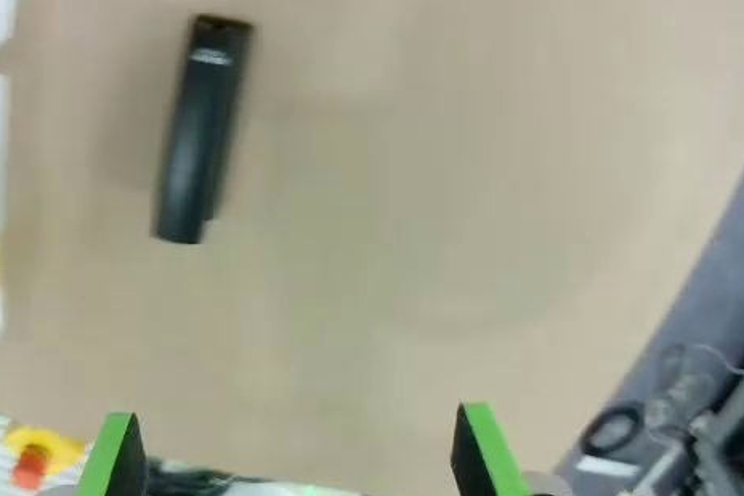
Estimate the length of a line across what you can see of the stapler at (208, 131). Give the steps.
Actual size ≈ 3.2 cm
Edges: (169, 124), (232, 136)
Apparent size = √((232 - 169)² + (136 - 124)²) = 64 px
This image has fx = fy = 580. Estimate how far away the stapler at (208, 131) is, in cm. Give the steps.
Distance from the camera = focal length × actual size / apparent size = 580 × 3.2 / 64 = 29.0 cm
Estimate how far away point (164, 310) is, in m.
0.38
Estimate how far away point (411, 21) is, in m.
0.29
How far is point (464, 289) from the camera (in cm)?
37.5
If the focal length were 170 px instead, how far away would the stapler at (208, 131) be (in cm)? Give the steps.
Distance from the camera = focal length × actual size / apparent size = 170 × 3.2 / 64 = 8.5 cm
